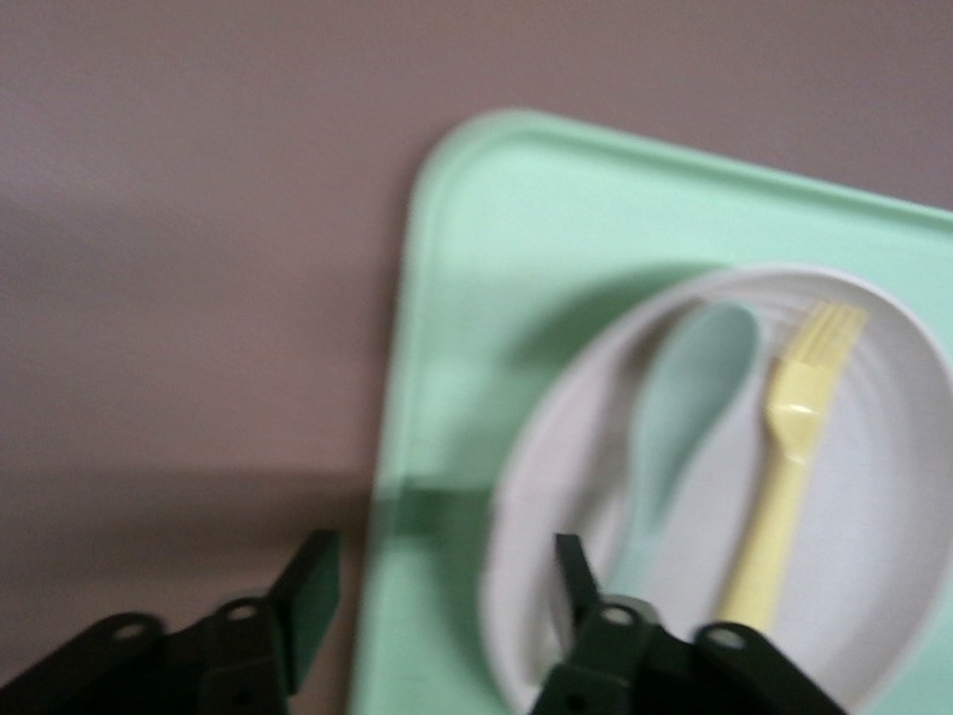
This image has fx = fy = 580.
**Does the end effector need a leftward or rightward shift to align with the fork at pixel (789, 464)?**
Right

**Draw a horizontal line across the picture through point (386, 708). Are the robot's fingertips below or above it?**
Above

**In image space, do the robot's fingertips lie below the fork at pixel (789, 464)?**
Yes

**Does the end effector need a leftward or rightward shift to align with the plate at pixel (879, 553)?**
Right

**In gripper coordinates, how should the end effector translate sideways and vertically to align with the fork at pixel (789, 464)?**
Right: 0.123 meters, up: 0.022 meters

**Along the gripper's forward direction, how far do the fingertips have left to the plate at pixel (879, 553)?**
Approximately 0.065 meters

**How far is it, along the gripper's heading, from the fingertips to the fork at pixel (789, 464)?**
Approximately 0.048 meters

